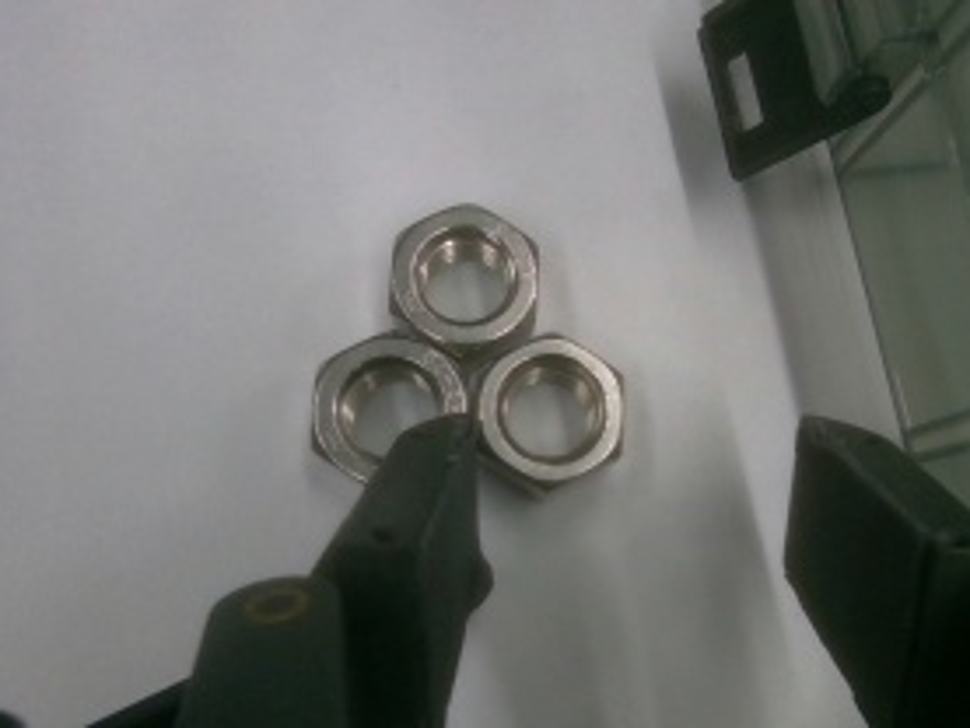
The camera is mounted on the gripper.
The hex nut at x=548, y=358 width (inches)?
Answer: 0.8 in
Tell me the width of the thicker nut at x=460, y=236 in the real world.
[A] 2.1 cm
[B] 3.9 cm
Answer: A
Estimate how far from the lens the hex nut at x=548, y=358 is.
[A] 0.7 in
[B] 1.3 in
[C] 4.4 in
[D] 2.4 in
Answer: C
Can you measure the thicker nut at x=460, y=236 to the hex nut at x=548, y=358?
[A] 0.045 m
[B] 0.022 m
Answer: B
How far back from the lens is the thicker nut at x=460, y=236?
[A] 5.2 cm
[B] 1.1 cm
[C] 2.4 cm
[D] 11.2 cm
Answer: D
